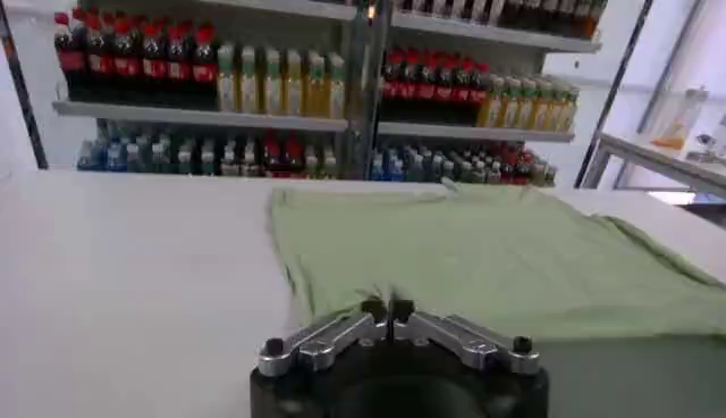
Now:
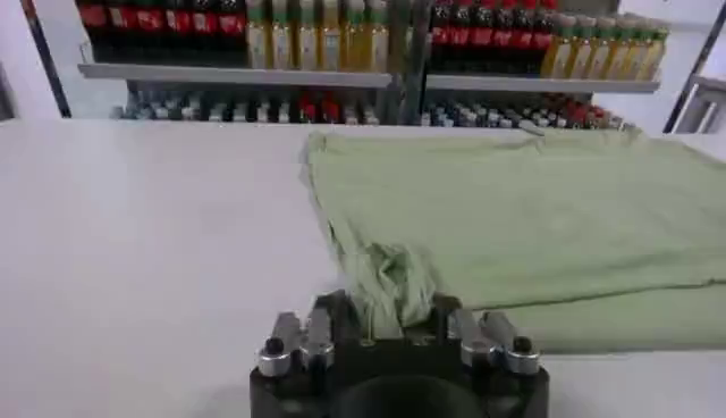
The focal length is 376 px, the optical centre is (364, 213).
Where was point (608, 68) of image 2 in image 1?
[533, 121]
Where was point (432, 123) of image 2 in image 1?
[384, 164]
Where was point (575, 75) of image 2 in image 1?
[506, 125]
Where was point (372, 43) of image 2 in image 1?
[331, 94]
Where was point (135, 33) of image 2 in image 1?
[111, 77]
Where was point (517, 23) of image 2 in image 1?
[456, 81]
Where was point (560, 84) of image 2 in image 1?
[494, 133]
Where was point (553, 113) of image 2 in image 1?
[489, 156]
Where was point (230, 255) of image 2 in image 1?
[214, 288]
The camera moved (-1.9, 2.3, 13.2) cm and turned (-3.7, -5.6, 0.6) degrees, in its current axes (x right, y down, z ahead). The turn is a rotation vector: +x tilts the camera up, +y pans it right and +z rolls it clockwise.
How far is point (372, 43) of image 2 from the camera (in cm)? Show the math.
Match in image 1: (331, 94)
Lens distortion: small
With the camera's turn undone = (331, 94) rotated by (3.7, 5.6, -0.6) degrees = (366, 67)
Shift in y = 67 − 43 = 24 px
Pixels from centre = 67 − 213 = -146 px
Depth = (focal length × move down − pixels from centre × move ahead) / shift = (376 × 2.3 − (-146) × 13.2) / 24 = (864.8 − (-1927.2)) / 24 = 2792 / 24 = 116.3 cm
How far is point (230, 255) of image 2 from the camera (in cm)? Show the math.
Match in image 1: (214, 288)
Lens distortion: small
With the camera's turn undone = (214, 288) rotated by (3.7, 5.6, -0.6) degrees = (257, 262)
Shift in x = 257 − 230 = 27 px
Pixels from centre = 257 − 364 = -107 px
Depth = (focal length × move right − pixels from centre × move ahead) / shift = (376 × (-1.9) − (-107) × 13.2) / 27 = (-714.4 − (-1412.4)) / 27 = 698 / 27 = 25.9 cm
